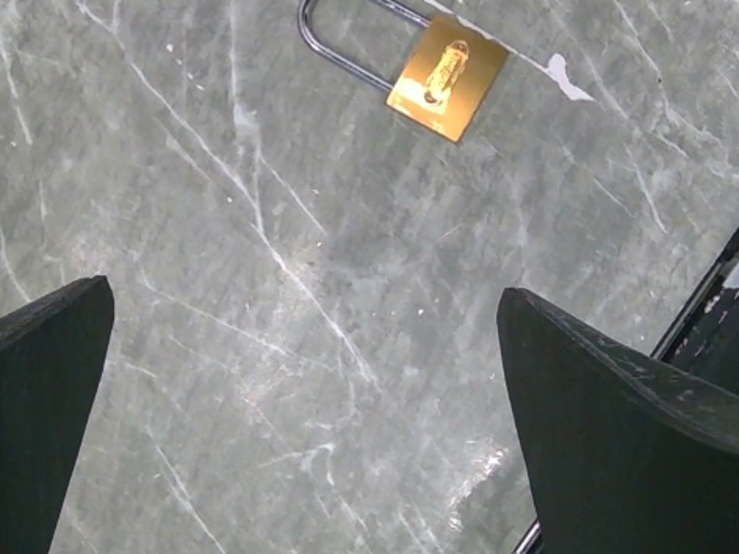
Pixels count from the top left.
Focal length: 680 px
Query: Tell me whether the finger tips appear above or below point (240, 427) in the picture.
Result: Above.
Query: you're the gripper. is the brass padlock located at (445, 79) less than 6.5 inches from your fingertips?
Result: No.
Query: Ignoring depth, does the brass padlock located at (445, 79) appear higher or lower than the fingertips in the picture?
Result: Higher.
